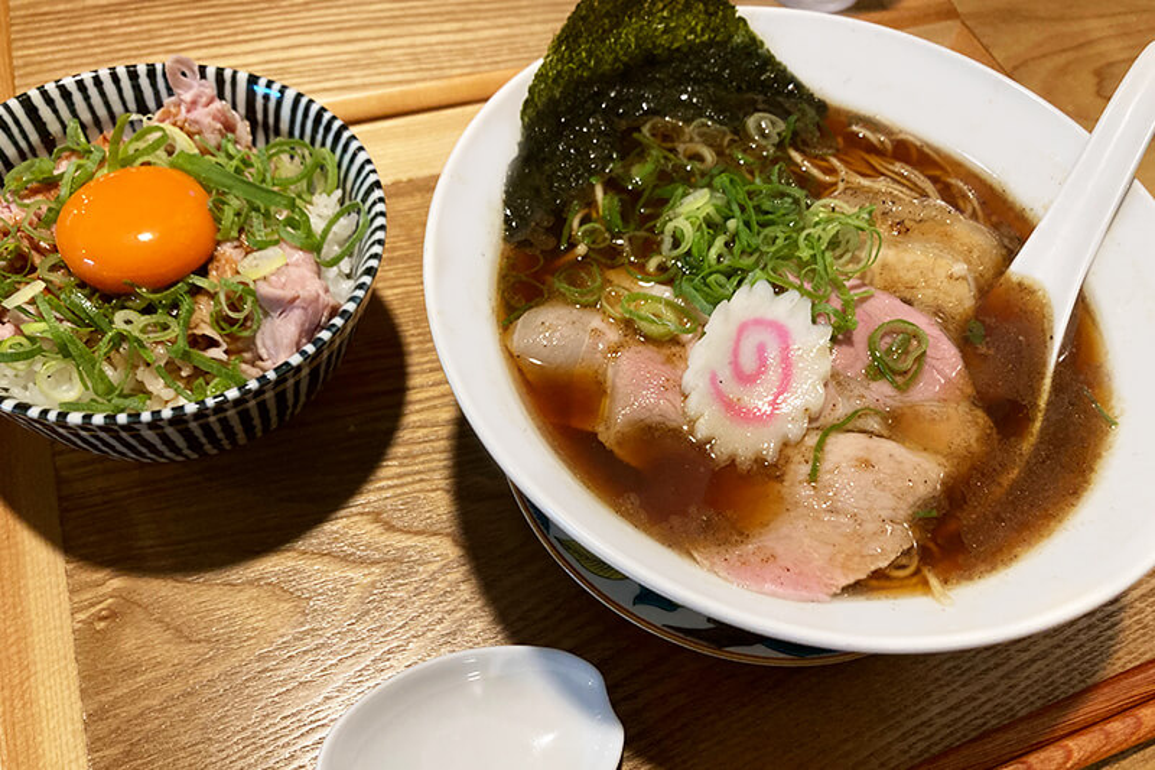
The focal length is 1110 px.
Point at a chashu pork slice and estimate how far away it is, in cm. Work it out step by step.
Pixel: (832, 519)
Endpoints: (728, 580), (936, 455)
Size in pixels = √((936 − 728)² + (580 − 455)²) = 243 px
Actual size ≈ 6.0 cm
Distance from the camera = focal length × actual size ÷ size in pixels = 1110 × 6.0 ÷ 243 = 27.4 cm
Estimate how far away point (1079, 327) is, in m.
0.31
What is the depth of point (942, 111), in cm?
35.1
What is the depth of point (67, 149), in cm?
32.5
